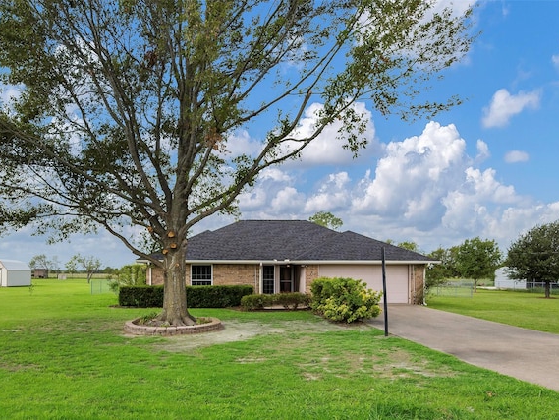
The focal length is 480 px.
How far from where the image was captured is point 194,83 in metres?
15.4

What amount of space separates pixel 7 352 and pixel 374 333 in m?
9.33

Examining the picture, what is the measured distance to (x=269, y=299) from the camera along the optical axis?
21292mm

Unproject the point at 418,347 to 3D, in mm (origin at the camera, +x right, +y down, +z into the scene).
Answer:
(3224, 3203, 11254)

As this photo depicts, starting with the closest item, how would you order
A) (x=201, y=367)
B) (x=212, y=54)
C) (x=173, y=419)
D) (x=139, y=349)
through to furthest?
1. (x=173, y=419)
2. (x=201, y=367)
3. (x=139, y=349)
4. (x=212, y=54)

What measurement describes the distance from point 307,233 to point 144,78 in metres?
15.7

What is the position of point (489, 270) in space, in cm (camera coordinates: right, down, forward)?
(2506, 715, 5777)

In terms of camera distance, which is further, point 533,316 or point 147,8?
point 533,316

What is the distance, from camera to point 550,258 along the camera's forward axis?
40.2 metres

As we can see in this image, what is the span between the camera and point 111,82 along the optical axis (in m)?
15.1

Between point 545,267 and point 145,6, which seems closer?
point 145,6

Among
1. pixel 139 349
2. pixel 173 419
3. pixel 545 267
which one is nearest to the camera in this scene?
pixel 173 419

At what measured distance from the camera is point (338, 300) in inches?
666

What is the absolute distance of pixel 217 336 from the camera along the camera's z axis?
43.5 ft

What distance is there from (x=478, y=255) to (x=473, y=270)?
216 centimetres

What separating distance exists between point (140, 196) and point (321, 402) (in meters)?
12.2

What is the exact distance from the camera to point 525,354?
10.7 meters

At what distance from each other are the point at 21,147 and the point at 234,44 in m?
7.77

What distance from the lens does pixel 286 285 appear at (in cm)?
2702

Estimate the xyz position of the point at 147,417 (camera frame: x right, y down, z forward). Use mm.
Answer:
(-1586, 2498, 5773)

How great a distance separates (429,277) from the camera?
88.7 ft

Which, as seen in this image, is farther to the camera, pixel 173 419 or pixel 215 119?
pixel 215 119

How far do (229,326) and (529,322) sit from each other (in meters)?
11.4
